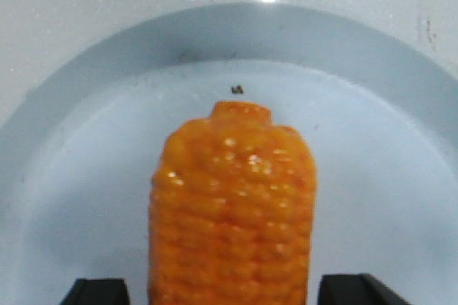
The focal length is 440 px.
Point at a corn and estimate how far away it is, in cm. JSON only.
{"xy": [232, 195], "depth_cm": 10.6}
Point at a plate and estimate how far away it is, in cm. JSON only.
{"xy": [408, 150], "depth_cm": 15.2}
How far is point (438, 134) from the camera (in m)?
0.15
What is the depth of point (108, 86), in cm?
15.4
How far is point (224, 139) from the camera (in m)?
0.11
